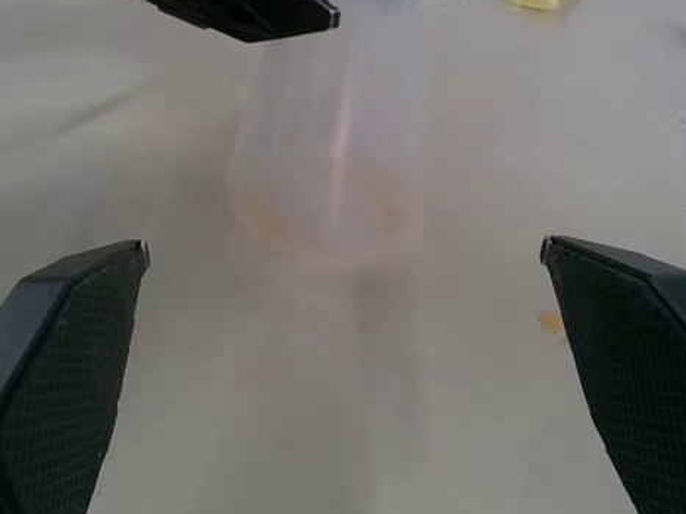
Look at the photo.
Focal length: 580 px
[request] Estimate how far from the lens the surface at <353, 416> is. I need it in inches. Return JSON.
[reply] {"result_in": 7}
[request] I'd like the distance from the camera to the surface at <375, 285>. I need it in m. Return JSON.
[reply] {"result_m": 0.23}
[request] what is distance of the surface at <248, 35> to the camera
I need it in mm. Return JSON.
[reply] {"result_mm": 186}
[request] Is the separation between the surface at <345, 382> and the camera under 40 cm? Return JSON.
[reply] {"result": true}
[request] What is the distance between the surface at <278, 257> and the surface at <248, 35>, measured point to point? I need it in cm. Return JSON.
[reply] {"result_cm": 9}
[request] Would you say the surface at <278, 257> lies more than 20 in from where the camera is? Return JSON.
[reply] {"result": false}
